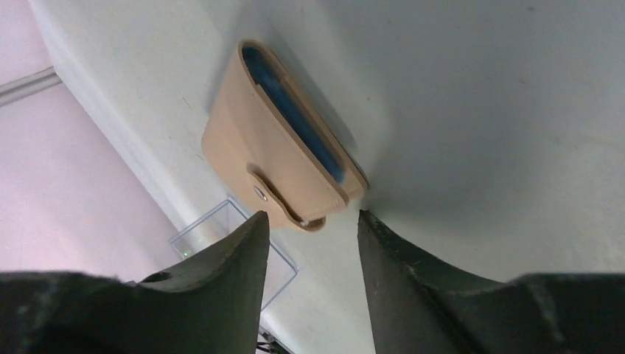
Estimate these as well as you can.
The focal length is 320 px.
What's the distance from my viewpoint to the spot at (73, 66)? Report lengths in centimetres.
45.8
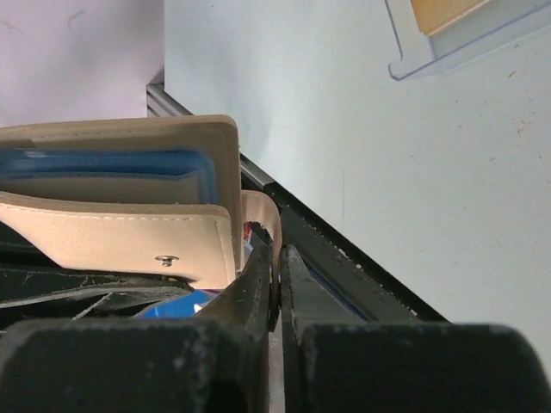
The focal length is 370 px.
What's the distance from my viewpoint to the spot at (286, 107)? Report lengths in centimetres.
44.4
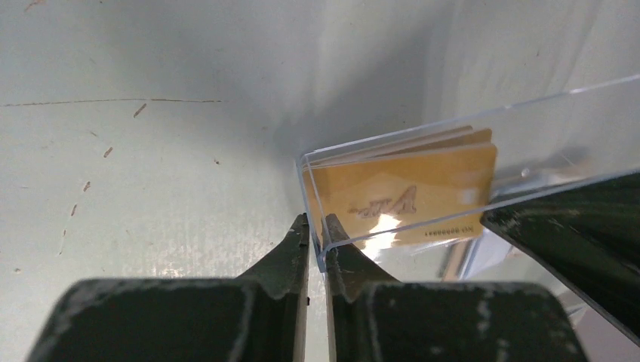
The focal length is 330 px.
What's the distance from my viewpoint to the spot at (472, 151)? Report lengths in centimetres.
15.4
